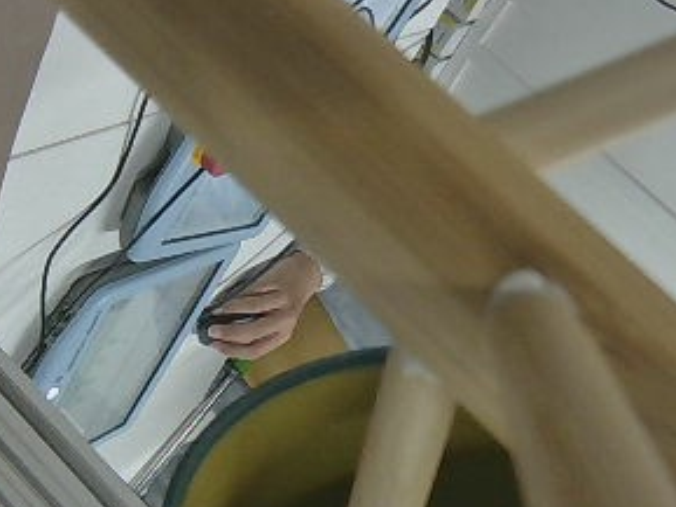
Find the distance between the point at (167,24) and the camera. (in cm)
Looks like 12.5 centimetres.
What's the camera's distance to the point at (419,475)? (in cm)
Estimated at 13.6 centimetres.
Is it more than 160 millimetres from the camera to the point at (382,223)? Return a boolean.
False
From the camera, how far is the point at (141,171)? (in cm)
86.5 centimetres, roughly.
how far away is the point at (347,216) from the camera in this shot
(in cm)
Depth: 11.9 centimetres.
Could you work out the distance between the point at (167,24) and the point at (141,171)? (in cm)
It comes to 75.3 centimetres.
